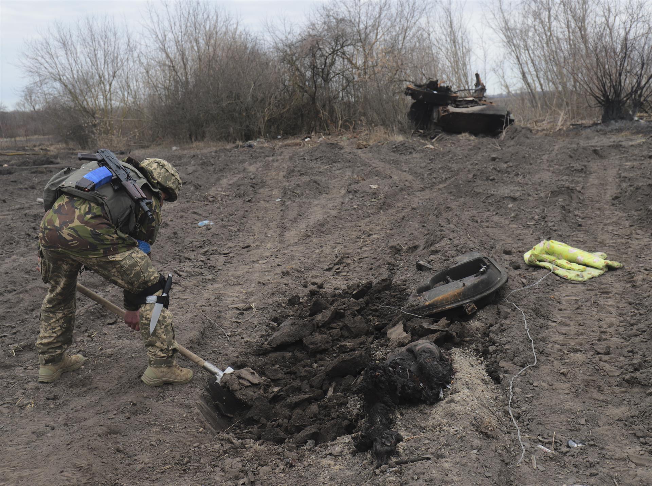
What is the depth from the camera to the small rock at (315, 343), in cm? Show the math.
Edges: (303, 345), (331, 339)
True span across the view: about 24.4 cm
Apparent span = sqrt((331 - 303)^2 + (345 - 339)^2) = 29 px
Focal length: about 510 px
Distance from the camera = focal length * true span / apparent span = 510 * 24.4 / 29 = 429.1 cm
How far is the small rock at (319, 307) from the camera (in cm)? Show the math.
Edges: (308, 314), (328, 304)
True span across the view: about 21.2 cm
Apparent span = sqrt((328 - 308)^2 + (314 - 304)^2) = 22 px
Distance from the camera = focal length * true span / apparent span = 510 * 21.2 / 22 = 491.5 cm
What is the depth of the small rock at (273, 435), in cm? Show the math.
Edges: (262, 432), (287, 437)
True span across the view: about 16.6 cm
Apparent span = sqrt((287 - 262)^2 + (437 - 432)^2) = 25 px
Distance from the camera = focal length * true span / apparent span = 510 * 16.6 / 25 = 338.6 cm
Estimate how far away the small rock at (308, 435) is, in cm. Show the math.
Edges: (293, 438), (319, 431)
True span across the view: about 17.1 cm
Apparent span = sqrt((319 - 293)^2 + (438 - 431)^2) = 27 px
Distance from the camera = focal length * true span / apparent span = 510 * 17.1 / 27 = 323.0 cm
